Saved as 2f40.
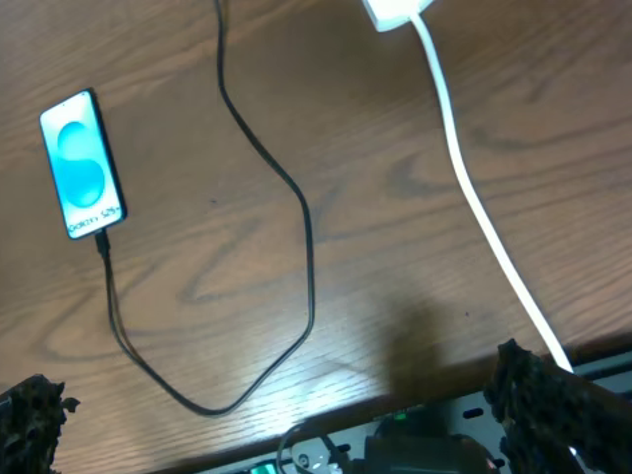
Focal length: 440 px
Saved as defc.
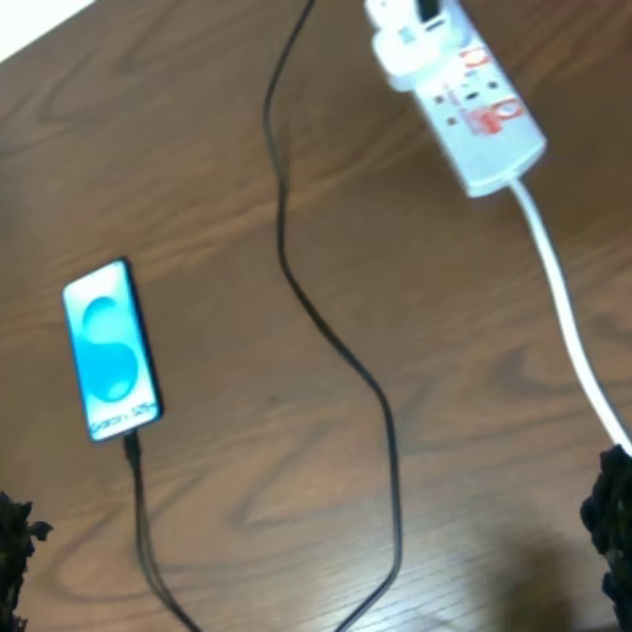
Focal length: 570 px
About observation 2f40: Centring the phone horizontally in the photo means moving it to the right.
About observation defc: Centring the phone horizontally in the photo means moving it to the right.
